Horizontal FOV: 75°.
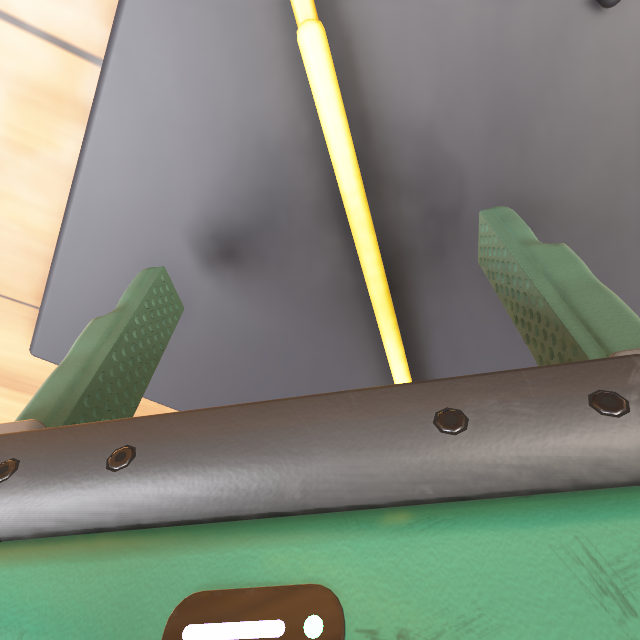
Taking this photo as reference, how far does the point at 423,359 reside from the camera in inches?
8.27

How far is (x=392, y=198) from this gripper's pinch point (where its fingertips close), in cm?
3.9

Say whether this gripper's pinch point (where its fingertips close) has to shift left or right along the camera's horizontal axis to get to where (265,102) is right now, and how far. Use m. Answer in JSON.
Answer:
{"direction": "left", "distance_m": 0.018}

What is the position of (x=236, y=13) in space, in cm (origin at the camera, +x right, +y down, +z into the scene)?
(-2.5, -9.3, 12.7)

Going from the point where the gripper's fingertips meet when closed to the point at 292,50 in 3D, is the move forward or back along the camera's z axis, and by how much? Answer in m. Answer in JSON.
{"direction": "back", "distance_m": 0.019}

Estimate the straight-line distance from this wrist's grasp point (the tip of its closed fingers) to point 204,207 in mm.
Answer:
52

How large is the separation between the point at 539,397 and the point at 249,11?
13.5 cm

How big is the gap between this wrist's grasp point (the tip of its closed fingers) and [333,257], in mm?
26

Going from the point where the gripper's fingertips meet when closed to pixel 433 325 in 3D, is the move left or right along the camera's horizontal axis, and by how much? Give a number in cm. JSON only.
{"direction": "right", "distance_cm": 5.4}

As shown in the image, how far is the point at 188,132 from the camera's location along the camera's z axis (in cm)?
14.8

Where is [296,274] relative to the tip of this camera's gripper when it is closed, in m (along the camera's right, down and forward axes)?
(-0.010, 0.001, 0.030)

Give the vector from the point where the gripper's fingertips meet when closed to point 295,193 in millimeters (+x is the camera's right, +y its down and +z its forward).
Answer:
(-9, -28, 9)

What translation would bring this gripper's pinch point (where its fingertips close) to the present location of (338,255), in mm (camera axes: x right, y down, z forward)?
(8, -7, 24)

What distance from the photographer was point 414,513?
0.050 metres

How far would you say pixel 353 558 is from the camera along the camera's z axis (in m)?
0.046

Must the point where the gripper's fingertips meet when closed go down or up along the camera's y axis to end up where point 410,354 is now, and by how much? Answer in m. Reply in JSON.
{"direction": "down", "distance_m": 0.038}

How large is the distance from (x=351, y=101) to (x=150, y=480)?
13.0 cm

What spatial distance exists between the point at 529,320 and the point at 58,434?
0.107 m

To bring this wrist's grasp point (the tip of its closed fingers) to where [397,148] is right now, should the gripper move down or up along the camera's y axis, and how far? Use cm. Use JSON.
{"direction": "up", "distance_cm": 4.1}

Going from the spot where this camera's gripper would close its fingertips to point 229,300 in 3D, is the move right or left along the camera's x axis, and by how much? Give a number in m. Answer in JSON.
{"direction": "left", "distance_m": 0.041}
